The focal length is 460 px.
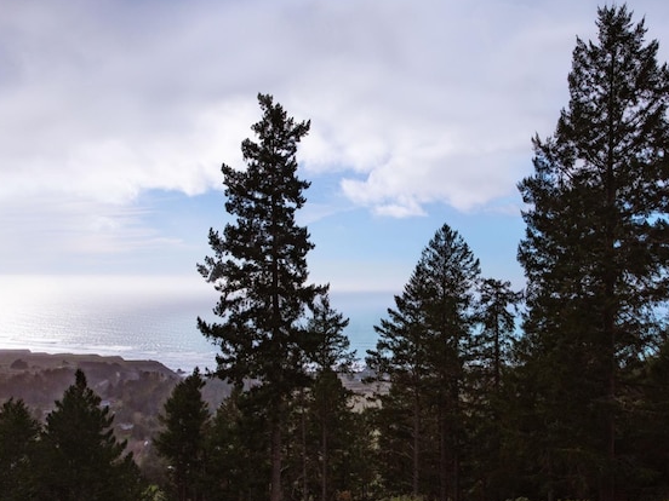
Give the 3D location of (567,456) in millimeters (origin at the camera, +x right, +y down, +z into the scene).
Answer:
(7032, 6239, 13961)

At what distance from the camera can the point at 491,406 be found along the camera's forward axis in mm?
24781

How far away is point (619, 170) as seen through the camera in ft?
45.1

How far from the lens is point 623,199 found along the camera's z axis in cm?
1367

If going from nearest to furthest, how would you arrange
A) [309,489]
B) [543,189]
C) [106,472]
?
[543,189]
[106,472]
[309,489]

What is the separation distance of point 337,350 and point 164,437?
17043mm

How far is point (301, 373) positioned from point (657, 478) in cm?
1455

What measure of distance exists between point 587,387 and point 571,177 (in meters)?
6.57

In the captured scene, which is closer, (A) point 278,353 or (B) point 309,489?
(A) point 278,353

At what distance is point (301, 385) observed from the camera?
1859cm

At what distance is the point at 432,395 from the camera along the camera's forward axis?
25390 mm

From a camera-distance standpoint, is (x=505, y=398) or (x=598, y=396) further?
(x=505, y=398)

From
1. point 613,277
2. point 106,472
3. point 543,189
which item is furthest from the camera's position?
point 106,472

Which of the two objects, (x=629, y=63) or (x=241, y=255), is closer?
(x=629, y=63)

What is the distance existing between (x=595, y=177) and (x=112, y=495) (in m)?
31.8

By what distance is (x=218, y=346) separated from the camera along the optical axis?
60.4ft

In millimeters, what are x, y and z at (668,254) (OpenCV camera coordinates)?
(9234, 122, 12832)

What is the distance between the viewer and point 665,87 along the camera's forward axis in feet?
44.1

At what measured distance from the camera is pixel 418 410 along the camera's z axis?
2678 cm

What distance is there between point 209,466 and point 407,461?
16.0 m

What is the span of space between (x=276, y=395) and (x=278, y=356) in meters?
1.52

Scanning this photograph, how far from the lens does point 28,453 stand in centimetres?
3265

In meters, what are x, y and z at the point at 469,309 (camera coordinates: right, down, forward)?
(7.61, 3.32, 26.13)
